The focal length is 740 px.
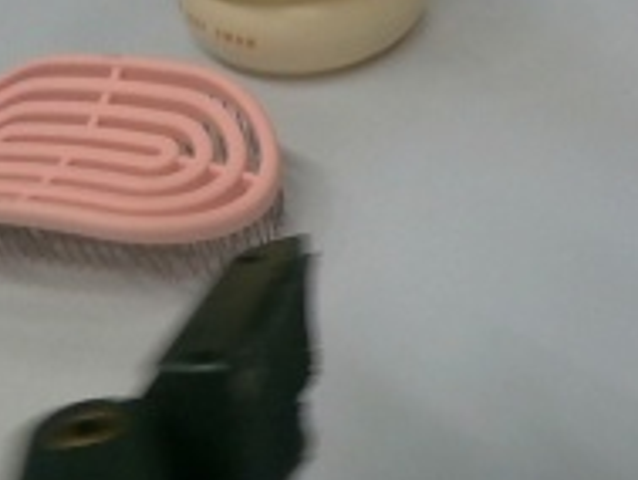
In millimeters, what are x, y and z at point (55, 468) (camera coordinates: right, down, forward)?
(-22, 19, 64)

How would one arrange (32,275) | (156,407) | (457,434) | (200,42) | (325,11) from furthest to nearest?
(200,42), (325,11), (32,275), (457,434), (156,407)

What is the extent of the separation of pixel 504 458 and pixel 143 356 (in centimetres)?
10.2

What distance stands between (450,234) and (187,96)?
9.2 cm

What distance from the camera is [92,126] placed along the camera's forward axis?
23.3 cm

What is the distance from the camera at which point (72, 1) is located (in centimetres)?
36.6

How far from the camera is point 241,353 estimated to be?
2.86 inches

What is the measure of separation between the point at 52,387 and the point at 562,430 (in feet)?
0.445

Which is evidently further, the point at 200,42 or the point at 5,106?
the point at 200,42

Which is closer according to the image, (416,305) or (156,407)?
(156,407)

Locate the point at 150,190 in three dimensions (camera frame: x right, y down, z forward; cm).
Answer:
(-4.6, -1.3, 21.2)

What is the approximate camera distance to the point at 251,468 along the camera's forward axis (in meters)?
0.073

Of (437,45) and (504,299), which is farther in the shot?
(437,45)

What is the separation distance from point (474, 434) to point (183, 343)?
0.121 metres

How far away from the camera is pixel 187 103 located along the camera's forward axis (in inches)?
9.23

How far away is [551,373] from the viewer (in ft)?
0.615

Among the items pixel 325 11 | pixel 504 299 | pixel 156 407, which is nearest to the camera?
pixel 156 407

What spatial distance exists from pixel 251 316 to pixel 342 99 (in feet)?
0.701

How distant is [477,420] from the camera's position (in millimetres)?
181

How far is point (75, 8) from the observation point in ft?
1.181

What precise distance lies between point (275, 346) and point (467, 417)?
0.116m

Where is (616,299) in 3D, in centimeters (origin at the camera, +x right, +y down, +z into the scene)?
(8.5, 1.7, 20.1)

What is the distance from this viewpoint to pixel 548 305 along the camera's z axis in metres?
0.203
